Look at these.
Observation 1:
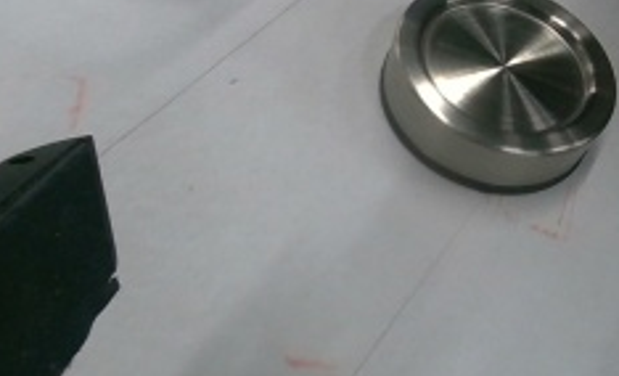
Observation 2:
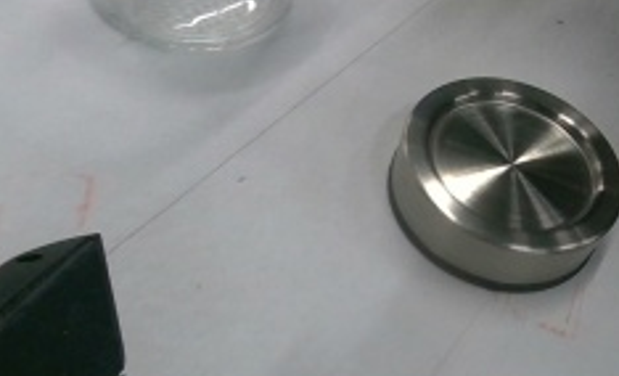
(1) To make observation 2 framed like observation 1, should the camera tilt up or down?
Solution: down
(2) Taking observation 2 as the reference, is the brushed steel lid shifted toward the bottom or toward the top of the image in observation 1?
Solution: toward the top
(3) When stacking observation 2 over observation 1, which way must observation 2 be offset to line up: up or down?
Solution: up
